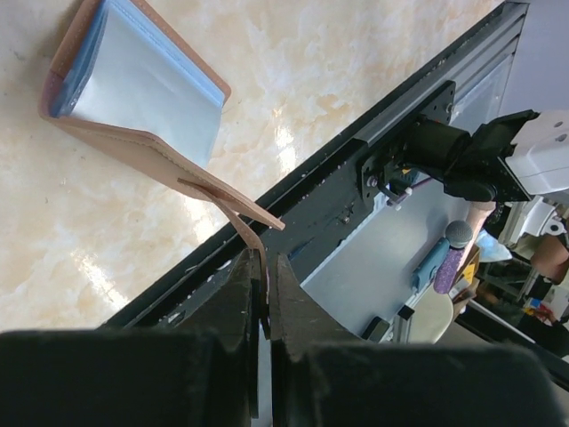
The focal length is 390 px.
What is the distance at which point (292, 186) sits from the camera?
1.230ft

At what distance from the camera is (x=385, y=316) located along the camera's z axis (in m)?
0.78

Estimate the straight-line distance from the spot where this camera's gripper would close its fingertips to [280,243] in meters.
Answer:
0.24

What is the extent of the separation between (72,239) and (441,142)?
1.269 feet

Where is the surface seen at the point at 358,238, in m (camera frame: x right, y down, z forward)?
(0.099, 0.034, 0.522)

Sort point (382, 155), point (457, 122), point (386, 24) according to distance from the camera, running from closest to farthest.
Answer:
point (386, 24) < point (382, 155) < point (457, 122)

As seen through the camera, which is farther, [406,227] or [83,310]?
[406,227]

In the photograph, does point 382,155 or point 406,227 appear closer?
point 382,155

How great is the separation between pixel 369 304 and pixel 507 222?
2.937ft

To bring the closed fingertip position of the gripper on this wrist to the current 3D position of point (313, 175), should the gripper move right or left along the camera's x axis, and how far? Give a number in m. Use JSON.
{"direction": "right", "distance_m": 0.037}

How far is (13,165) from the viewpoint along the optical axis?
0.608 ft

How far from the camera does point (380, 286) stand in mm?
674

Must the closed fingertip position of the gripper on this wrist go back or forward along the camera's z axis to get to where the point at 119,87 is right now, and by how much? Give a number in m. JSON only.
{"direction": "forward", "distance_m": 0.051}

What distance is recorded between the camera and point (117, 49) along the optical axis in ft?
0.63

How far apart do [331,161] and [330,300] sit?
0.22 m

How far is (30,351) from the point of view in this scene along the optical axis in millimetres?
31

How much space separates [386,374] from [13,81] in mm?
207

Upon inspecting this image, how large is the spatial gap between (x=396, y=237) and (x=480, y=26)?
31.3 cm

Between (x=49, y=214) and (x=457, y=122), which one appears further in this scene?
(x=457, y=122)

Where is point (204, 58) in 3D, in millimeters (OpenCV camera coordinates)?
(-50, -97, 238)

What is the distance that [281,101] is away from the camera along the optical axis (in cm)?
30.5

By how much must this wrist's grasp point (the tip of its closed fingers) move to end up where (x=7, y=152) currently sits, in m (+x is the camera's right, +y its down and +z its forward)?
(-0.129, -0.049, 0.032)

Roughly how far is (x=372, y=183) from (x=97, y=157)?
31.7 centimetres

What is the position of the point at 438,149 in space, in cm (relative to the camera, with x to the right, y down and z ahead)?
(17.4, -7.3, 44.2)

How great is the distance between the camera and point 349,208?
456mm

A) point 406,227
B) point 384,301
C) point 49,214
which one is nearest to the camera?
point 49,214

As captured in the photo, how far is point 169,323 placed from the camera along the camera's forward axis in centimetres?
32.5
